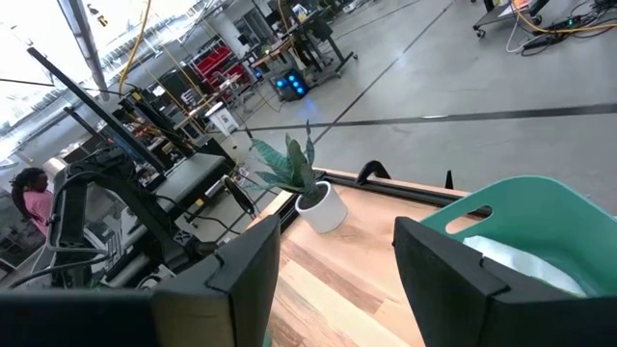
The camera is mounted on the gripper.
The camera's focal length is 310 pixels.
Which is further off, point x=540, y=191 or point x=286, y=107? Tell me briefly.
Point x=286, y=107 sits farther back.
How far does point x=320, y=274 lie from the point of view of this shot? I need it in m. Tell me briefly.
Around 0.62 m.
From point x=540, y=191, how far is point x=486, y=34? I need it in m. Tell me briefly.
About 3.53 m apart.
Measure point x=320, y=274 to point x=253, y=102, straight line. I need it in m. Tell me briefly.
They're about 5.82 m apart.
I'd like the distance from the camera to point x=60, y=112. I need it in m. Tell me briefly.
It's about 4.58 m away.
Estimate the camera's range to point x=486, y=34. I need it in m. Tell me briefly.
Approximately 3.17 m.
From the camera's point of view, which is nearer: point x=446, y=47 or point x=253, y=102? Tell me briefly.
Point x=446, y=47, by the look of it.
